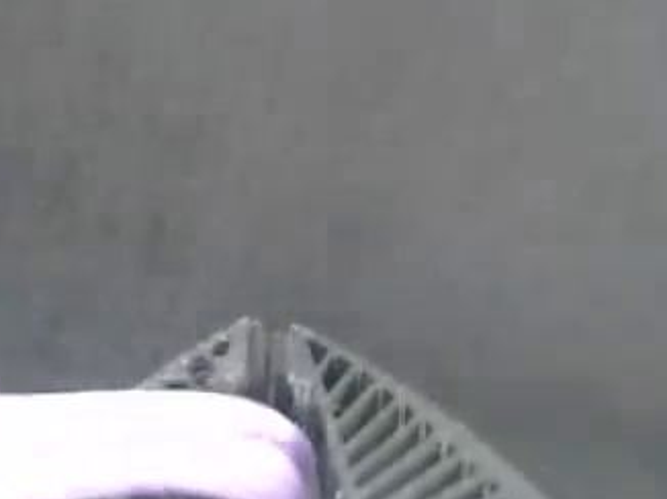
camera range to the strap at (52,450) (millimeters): 98
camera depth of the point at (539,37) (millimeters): 286
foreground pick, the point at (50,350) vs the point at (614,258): point at (50,350)
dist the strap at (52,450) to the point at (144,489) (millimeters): 11
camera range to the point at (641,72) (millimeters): 291
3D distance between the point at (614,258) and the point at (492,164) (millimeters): 46
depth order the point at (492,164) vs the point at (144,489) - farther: point at (492,164)
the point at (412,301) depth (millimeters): 252
